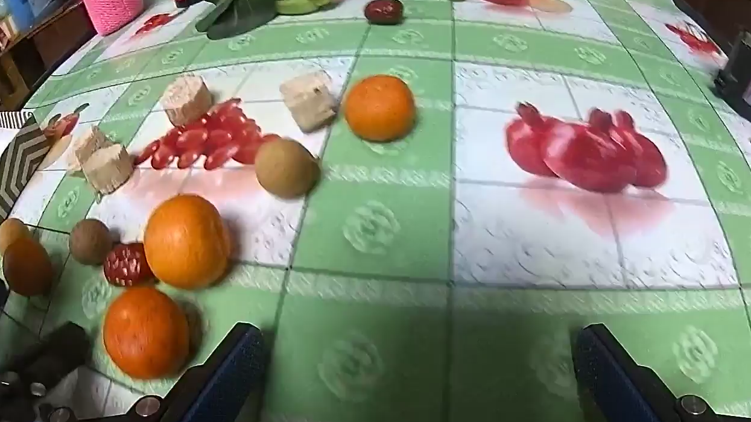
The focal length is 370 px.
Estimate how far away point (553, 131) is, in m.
0.173
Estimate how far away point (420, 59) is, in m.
0.207
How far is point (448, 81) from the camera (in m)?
0.194
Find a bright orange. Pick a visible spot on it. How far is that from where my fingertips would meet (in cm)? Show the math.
Where the fingertips would meet: at (422, 321), depth ≈ 12.9 cm
Bright orange: at (380, 107), depth ≈ 14.9 cm
Forward = object depth - fingertip depth = 14.9 - 12.9 = 2.0 cm
Right of the fingertips ≈ -1.7 cm
Down from the fingertips ≈ -8.3 cm
Distance = √(forward² + right² + down²) = √(2.0² + (-1.7)² + (-8.3)²) = 8.7 cm
